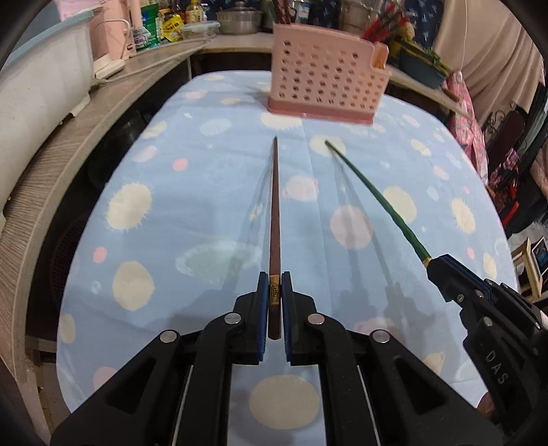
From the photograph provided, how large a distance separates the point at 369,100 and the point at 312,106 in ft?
0.320

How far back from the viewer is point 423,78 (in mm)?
517

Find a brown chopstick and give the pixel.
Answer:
(274, 205)

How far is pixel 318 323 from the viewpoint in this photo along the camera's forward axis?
74 millimetres

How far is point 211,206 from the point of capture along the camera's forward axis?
0.656 ft

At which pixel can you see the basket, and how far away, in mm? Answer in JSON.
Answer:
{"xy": [324, 85], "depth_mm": 254}

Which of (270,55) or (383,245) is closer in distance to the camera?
(383,245)

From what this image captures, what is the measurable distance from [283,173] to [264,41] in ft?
1.996

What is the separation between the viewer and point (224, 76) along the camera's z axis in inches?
15.09

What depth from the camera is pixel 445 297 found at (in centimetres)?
10.0

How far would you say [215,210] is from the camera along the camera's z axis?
0.649 ft

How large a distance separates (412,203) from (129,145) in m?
0.583

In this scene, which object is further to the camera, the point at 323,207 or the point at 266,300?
the point at 323,207

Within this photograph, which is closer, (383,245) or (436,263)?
(436,263)

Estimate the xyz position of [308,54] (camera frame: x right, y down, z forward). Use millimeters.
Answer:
(45, -224, 212)

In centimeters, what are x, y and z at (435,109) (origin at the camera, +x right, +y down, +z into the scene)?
(70.8, -49.9, 62.4)

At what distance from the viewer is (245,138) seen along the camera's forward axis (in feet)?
0.842

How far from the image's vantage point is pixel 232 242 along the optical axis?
183 millimetres

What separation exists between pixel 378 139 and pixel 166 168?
31.2cm
